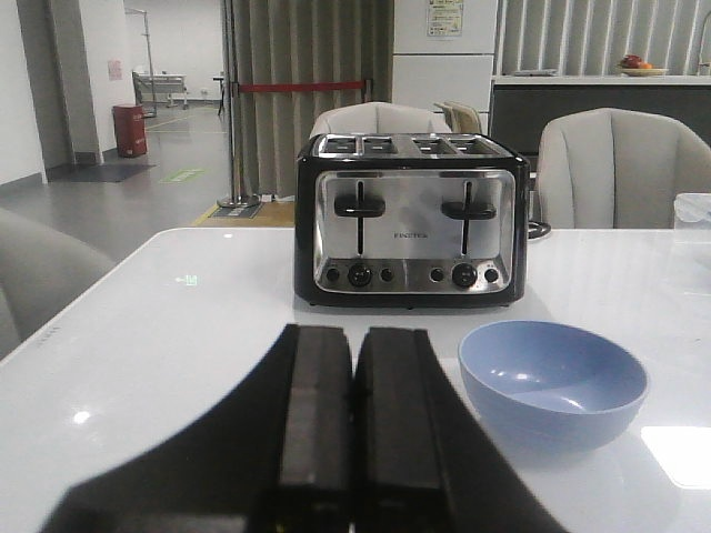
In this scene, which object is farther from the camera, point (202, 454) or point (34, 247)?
point (34, 247)

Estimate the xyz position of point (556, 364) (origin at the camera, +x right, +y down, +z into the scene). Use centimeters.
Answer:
(17.0, 10.5, 46.6)

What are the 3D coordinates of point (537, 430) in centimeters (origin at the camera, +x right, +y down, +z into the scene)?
(12.0, 12.5, 36.3)

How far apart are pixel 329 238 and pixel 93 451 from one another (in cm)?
29.7

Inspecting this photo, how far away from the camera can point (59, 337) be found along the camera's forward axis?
0.58 metres

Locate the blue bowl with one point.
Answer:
(552,381)

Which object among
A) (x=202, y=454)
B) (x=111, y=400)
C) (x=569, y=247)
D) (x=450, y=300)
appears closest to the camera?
(x=202, y=454)

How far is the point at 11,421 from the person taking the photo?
1.442ft

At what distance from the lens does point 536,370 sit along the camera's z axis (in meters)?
0.47

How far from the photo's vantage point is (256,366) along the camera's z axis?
0.10 meters

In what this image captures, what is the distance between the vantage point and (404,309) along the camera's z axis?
0.63 m

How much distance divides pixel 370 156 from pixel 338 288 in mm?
151

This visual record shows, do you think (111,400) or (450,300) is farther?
(450,300)

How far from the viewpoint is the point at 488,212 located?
22.71 inches

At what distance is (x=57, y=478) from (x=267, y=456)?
38.5 cm

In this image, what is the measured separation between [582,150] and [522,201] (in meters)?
0.90

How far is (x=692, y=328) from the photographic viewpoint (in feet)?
1.94

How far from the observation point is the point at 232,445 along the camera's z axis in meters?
0.07
